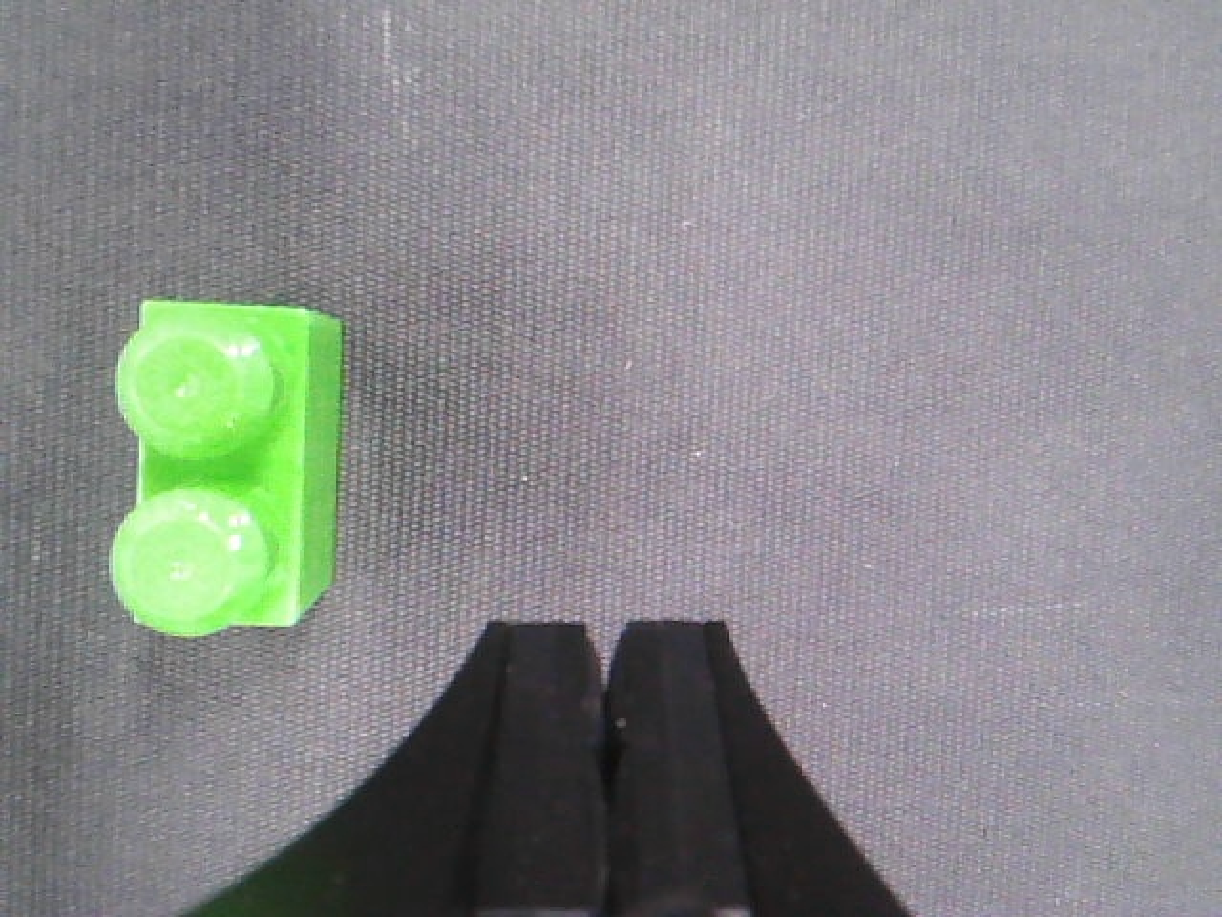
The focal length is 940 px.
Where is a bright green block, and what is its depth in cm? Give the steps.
Pixel: (231, 390)
Edge pixels: (221, 627), (231, 306)
Apparent size = sqrt((231 - 221)^2 + (627 - 306)^2) = 321 px
Real size: about 6.1 cm
Distance = focal length * real size / apparent size = 940 * 6.1 / 321 = 17.9 cm
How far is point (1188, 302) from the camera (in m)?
0.231
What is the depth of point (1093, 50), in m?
0.226
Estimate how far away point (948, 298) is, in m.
0.226
